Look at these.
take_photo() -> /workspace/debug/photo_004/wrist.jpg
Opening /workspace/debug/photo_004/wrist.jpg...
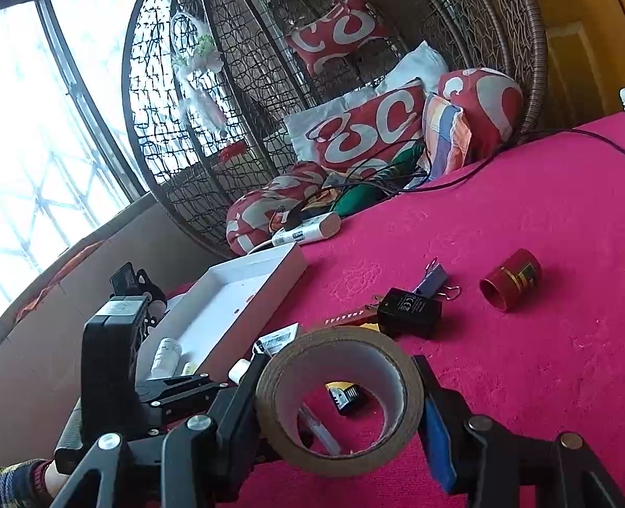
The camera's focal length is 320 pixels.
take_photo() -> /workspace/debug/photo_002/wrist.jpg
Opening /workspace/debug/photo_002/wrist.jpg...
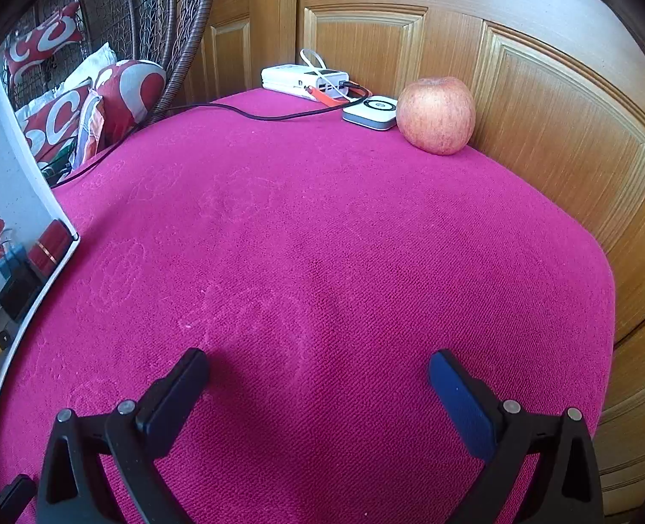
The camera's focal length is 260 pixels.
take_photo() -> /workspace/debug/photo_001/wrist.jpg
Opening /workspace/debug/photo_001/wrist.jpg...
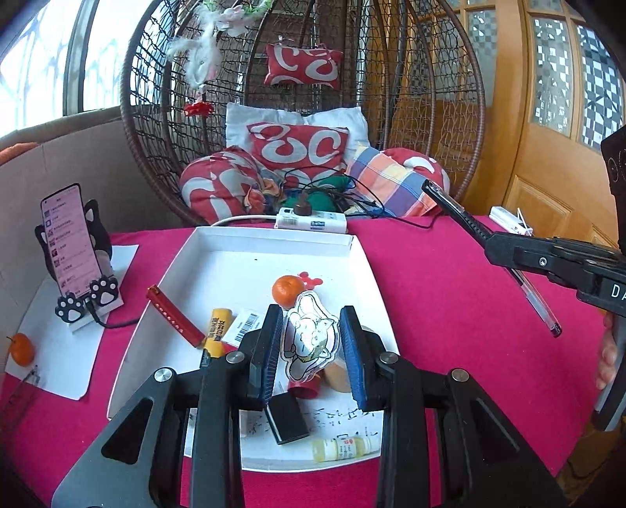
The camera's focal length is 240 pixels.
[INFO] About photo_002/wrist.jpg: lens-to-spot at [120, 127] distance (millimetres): 267
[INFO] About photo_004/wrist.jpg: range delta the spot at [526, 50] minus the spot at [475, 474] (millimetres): 342
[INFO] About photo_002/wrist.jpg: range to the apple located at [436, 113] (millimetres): 195
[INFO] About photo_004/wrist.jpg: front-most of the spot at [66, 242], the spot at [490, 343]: spot at [490, 343]
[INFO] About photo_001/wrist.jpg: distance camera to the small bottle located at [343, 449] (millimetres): 143
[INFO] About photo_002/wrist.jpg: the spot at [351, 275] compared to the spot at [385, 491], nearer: spot at [385, 491]
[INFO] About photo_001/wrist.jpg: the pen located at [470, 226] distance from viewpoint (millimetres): 125
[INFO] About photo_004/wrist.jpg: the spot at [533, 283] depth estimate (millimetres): 188
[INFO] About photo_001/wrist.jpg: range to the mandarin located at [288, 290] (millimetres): 276
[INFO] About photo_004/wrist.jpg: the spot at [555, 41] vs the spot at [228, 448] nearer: spot at [228, 448]
